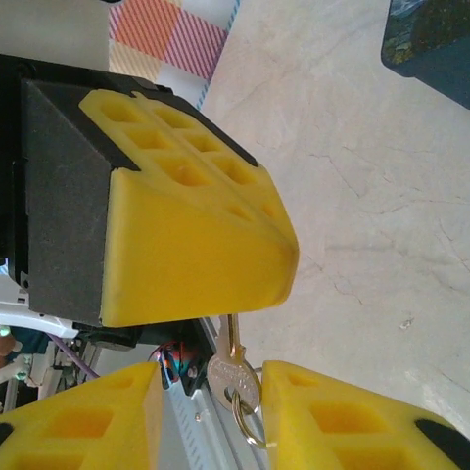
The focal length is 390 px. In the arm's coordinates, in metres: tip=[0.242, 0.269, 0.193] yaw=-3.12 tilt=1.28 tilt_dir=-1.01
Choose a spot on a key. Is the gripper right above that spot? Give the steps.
Key: at (233, 377)
Where the gripper would land: (232, 383)
Gap right in the image ≈ 0.002 m
Gap up in the image ≈ 0.001 m
Image right, in the arm's axes = (cos(yaw), sin(yaw)) = (cos(-3.12), sin(-3.12)) = (-1.000, -0.022)
Image up, in the arm's axes = (-sin(yaw), cos(yaw)) = (0.022, -1.000)
Move = gap right × image right + gap up × image up = 0.002 × (-1.000, -0.022) + 0.001 × (0.022, -1.000) = (-0.002, -0.001) m
Goal = tip + move = (0.242, 0.269) + (-0.002, -0.001) = (0.240, 0.268) m
Distance to move = √((-0.002)² + (-0.001)²) = 0.002 m
Lined up (within 0.02 m)? 0.002 < 0.02, so yes
